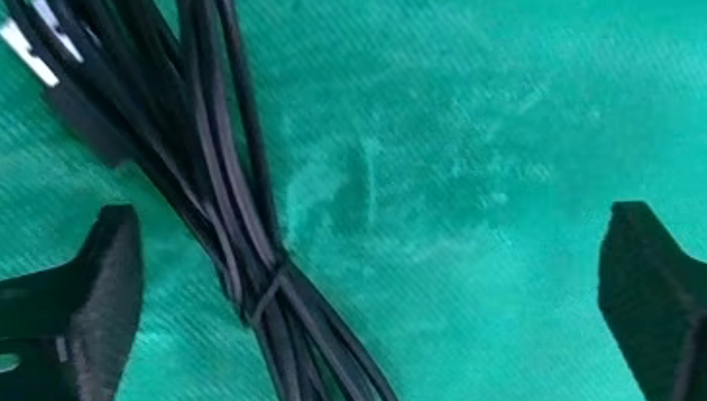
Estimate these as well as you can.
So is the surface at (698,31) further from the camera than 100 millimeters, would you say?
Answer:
yep
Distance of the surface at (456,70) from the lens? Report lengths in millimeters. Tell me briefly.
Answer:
The surface at (456,70) is at a depth of 168 millimeters.
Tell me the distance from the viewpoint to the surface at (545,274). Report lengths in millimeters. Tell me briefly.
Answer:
Looking through the camera, the surface at (545,274) is about 189 millimeters away.
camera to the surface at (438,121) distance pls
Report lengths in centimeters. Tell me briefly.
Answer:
Seen from the camera, the surface at (438,121) lies at a depth of 17.0 centimeters.
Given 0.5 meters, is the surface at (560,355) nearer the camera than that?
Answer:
yep
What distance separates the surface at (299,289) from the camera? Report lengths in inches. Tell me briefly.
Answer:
From where the picture was taken, the surface at (299,289) is about 6.4 inches away.
